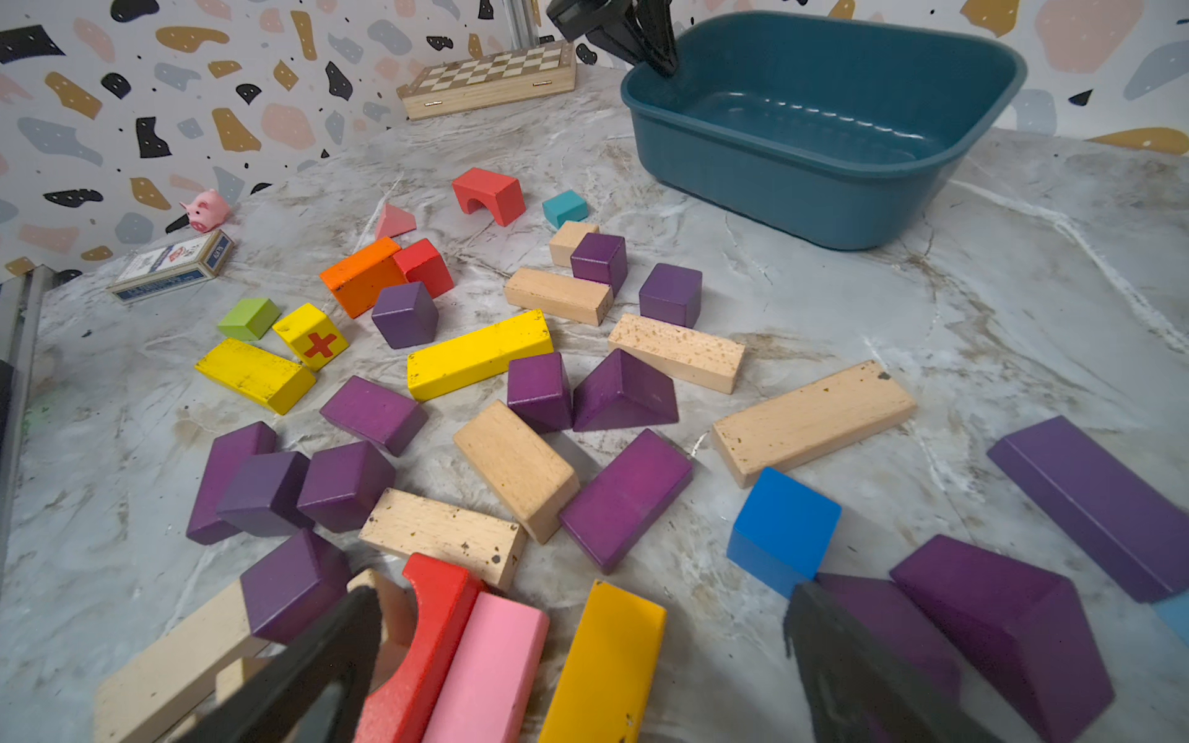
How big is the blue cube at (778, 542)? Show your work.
True size ≈ 3.8 cm
Endpoints: (759, 579), (807, 487)
Size in pixels = sqrt((807 - 759)^2 + (579 - 487)^2) = 104 px
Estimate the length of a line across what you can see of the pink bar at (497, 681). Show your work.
True size ≈ 3.0 cm
Endpoints: (450, 666), (530, 692)
Size in pixels = sqrt((530 - 450)^2 + (692 - 666)^2) = 84 px
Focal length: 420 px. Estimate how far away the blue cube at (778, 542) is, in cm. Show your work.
Depth = focal length * true size / size in pixels = 420 * 3.8 / 104 = 15.3 cm
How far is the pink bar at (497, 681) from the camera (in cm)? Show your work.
Depth = focal length * true size / size in pixels = 420 * 3.0 / 84 = 15.0 cm
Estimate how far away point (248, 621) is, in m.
0.176
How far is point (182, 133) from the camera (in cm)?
52.0
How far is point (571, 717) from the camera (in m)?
0.139
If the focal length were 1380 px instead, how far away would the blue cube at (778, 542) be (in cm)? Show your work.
Depth = focal length * true size / size in pixels = 1380 * 3.8 / 104 = 50.4 cm
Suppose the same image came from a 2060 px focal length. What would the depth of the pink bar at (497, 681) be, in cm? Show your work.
Depth = focal length * true size / size in pixels = 2060 * 3.0 / 84 = 73.6 cm
